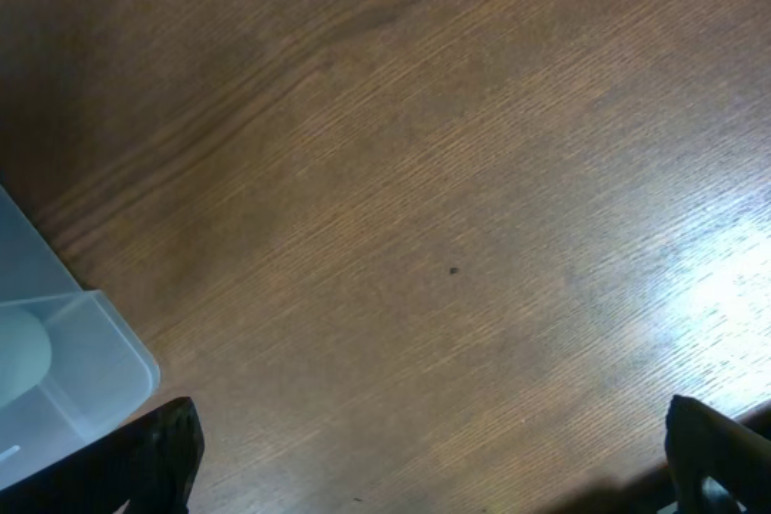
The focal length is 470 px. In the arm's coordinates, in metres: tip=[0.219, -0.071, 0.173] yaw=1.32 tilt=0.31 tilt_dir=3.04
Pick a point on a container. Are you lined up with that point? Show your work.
Container: pixel (70, 393)
Spot straight below the gripper: (439, 274)
Gap right in the picture ≈ -0.240 m
Gap up in the picture ≈ -0.082 m
Picture right, in the arm's axes = (cos(yaw), sin(yaw)) = (cos(1.32), sin(1.32)) = (0.248, 0.969)
Picture up, in the arm's axes = (-sin(yaw), cos(yaw)) = (-0.969, 0.248)
Move = gap right · picture right + gap up · picture up = -0.240 · (0.248, 0.969) + (-0.082) · (-0.969, 0.248) = (0.020, -0.253) m
New position = tip + move = (0.219, -0.071) + (0.020, -0.253) = (0.239, -0.324) m
Length of the move = √(0.020² + (-0.253)²) = 0.254 m
Lined up (within 0.02 m)? 0.254 ≥ 0.02, so no
